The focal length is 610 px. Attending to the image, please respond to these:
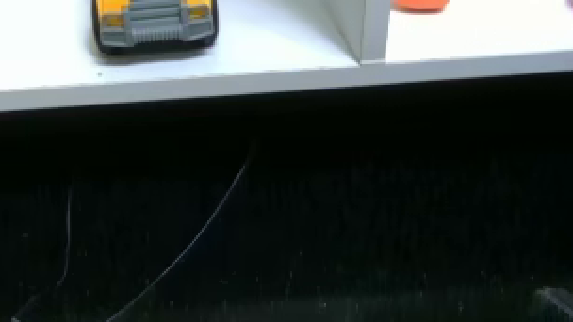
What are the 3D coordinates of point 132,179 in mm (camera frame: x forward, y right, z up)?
(381, -98, -12)

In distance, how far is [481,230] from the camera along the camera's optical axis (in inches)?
13.91

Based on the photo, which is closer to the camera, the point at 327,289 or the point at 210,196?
the point at 327,289

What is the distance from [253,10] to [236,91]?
0.08m

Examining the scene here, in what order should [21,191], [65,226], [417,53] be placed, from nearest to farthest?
[417,53] < [65,226] < [21,191]

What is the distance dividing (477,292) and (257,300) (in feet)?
0.35

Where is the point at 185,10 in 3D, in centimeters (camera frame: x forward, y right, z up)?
(29.3, -5.0, 7.4)

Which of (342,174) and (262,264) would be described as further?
(342,174)

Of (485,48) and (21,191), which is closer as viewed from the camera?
(485,48)

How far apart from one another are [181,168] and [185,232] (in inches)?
2.44

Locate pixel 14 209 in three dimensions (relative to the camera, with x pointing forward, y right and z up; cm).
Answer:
(35.2, -16.5, -3.0)

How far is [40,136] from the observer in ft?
1.36

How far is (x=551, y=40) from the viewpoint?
329 millimetres

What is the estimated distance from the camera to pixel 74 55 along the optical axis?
31.0cm

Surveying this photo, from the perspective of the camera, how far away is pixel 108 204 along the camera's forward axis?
360 millimetres

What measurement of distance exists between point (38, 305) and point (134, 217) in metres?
0.08

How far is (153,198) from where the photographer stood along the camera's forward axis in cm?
36.5

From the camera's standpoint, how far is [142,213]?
355 millimetres

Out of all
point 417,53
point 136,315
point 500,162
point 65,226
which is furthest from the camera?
point 500,162

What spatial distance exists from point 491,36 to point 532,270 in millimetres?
121

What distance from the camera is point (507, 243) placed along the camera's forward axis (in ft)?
1.13

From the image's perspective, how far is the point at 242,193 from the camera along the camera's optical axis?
0.37 m

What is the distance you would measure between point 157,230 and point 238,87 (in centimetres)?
10.0
